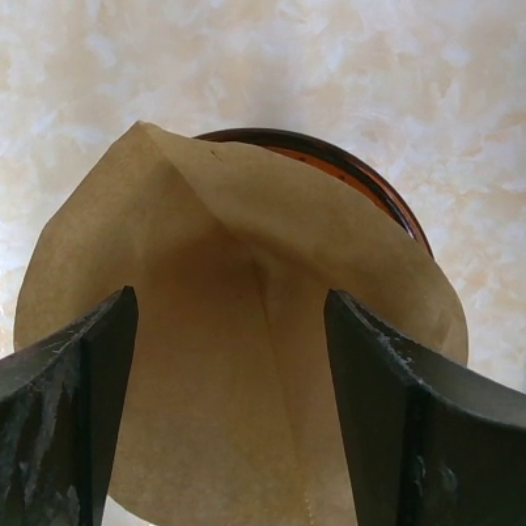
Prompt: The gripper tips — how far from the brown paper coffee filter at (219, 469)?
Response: 47 millimetres.

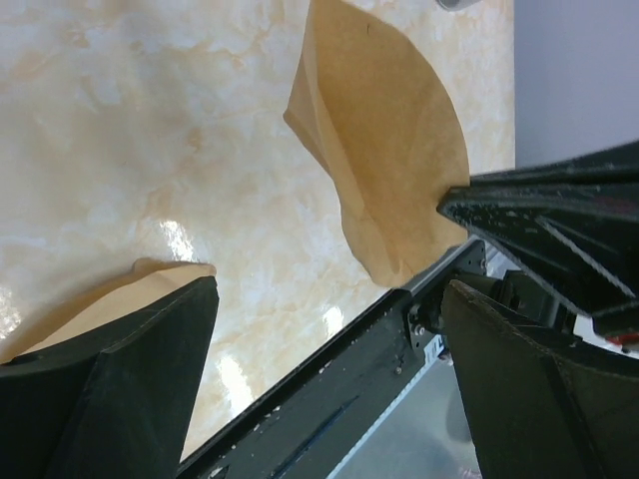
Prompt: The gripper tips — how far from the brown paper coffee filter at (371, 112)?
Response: 69 millimetres.

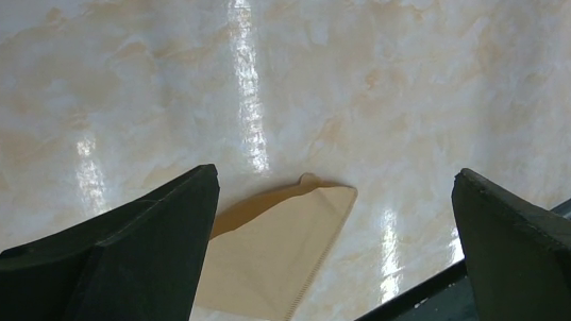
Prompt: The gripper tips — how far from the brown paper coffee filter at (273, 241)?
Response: 143 millimetres.

